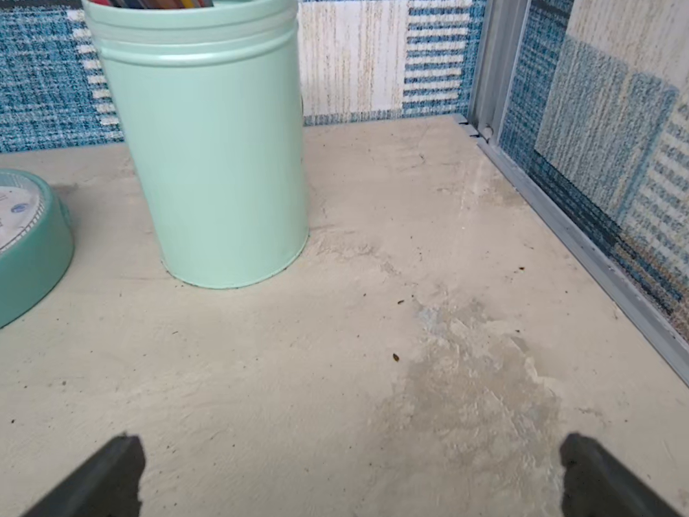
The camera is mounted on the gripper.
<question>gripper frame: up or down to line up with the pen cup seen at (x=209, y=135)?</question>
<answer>Up</answer>
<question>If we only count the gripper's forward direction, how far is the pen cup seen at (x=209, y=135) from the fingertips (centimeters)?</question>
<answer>15.6 cm</answer>
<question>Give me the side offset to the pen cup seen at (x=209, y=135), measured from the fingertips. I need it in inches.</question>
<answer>Left by 3.0 in</answer>
